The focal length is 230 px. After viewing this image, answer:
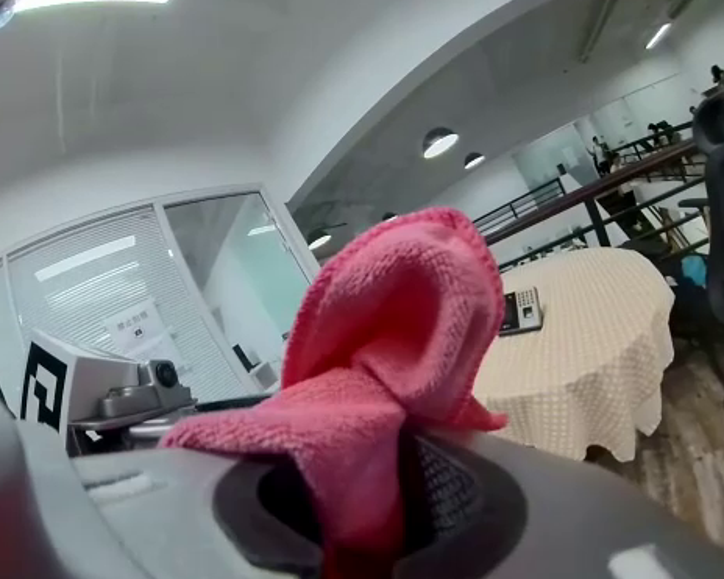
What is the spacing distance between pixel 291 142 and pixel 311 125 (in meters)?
0.362

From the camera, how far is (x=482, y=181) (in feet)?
22.998

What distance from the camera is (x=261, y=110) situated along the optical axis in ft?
8.252

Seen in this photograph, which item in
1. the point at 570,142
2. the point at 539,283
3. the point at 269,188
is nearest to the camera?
the point at 539,283

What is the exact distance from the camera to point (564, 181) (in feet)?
17.878

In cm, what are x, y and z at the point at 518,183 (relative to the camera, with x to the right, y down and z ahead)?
(509.0, -353.9, 645.1)

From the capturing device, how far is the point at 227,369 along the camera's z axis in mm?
1669

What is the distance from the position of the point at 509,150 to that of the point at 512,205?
1823 millimetres

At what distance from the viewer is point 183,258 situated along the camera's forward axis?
5.579ft

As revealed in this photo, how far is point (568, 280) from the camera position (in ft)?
2.747

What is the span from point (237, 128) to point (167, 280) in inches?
83.32

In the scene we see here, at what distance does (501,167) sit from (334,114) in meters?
7.101

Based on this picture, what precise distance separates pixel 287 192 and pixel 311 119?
0.858 m

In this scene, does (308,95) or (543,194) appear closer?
(308,95)

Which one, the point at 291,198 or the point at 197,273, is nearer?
the point at 197,273

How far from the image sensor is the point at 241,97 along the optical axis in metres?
2.667

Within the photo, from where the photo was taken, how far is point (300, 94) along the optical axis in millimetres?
2116

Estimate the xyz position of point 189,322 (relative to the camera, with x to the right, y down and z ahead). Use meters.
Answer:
(-1.336, 0.243, 1.597)

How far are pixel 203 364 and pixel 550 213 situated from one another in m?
2.727

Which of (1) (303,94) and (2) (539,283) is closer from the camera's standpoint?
(2) (539,283)

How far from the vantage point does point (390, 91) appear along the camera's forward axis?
63.09 inches

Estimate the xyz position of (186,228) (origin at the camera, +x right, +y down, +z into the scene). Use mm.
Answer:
(-1623, -569, 1883)

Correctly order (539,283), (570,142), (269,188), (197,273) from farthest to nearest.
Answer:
(570,142) → (269,188) → (197,273) → (539,283)
